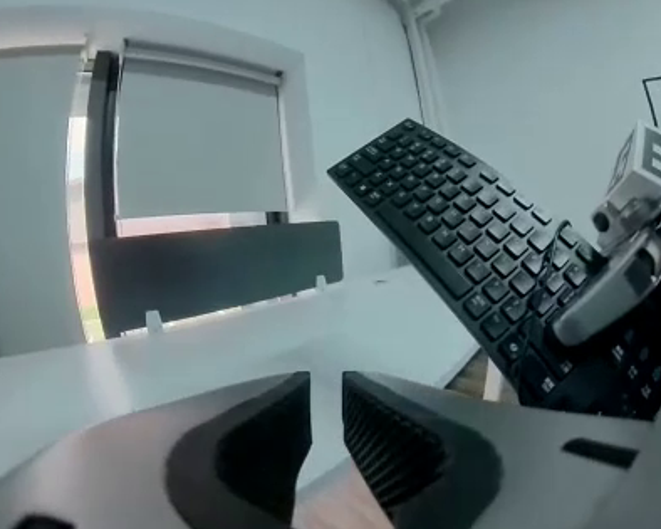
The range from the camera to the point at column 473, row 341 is 420 mm.
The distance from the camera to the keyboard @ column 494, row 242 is 174 mm.
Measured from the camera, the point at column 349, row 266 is 1103 mm away.
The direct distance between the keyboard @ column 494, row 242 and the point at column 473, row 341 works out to 321 mm.
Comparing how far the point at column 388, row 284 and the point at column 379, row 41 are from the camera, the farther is the point at column 379, row 41.
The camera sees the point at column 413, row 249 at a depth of 191 mm.
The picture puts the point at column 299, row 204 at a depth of 1069 mm.
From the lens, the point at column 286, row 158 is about 1082 mm away.
